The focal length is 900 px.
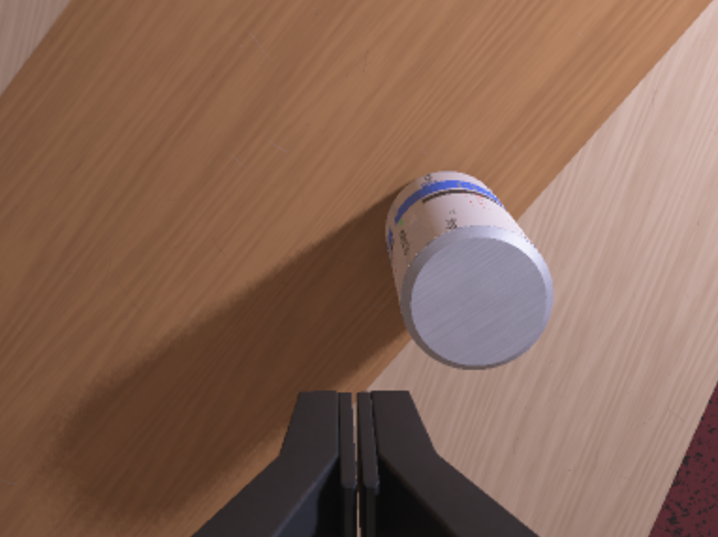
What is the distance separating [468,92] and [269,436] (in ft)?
0.757

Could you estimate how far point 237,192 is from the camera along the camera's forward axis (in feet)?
1.619

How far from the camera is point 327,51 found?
1.547 feet

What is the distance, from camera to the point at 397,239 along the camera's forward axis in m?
0.437

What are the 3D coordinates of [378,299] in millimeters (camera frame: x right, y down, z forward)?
(11, 17, 515)

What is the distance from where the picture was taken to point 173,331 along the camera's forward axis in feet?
1.697

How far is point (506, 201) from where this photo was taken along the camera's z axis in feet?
1.639

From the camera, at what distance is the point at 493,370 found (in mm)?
531

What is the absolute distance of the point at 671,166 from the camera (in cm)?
49.7

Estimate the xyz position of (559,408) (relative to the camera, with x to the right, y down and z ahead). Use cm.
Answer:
(11.8, 8.2, 53.9)

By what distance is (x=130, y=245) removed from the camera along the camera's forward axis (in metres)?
0.501
